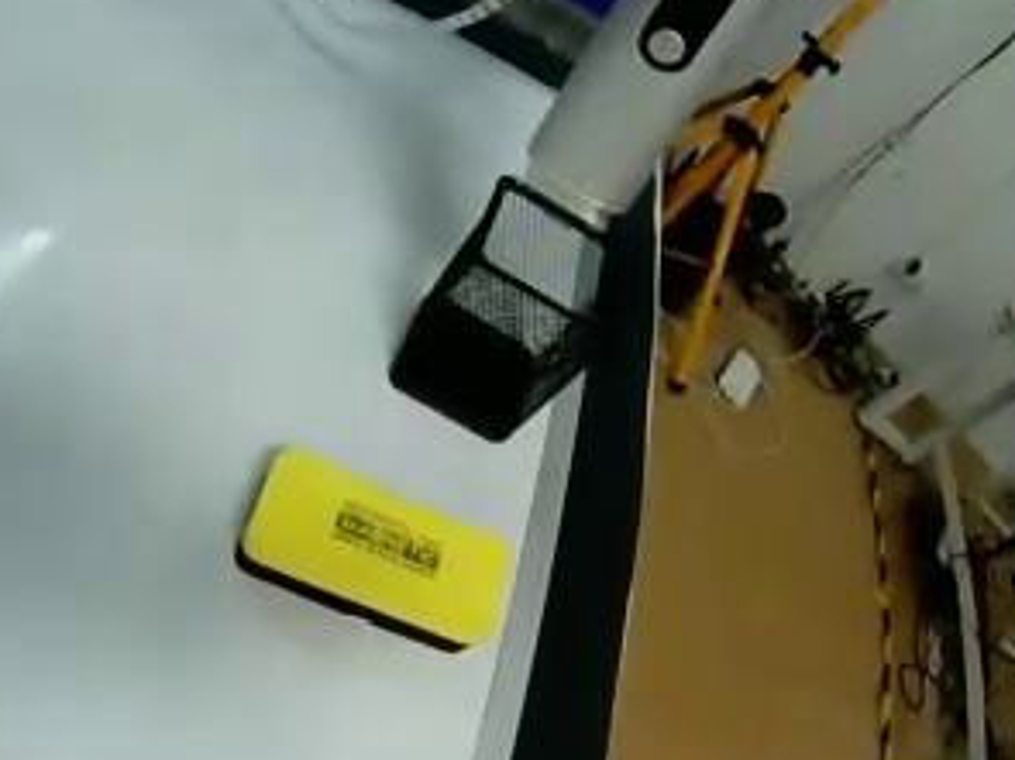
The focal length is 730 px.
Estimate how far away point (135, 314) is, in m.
0.319
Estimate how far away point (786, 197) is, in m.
2.233
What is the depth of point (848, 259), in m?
2.334
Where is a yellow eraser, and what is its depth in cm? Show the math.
Position in the image: (332, 538)
Edges: (255, 502), (503, 604)
Size in pixels = sqrt((503 - 255)^2 + (604 - 502)^2) = 268 px
True size ≈ 11.1 cm
Distance = focal length * true size / size in pixels = 730 * 11.1 / 268 = 30.2 cm
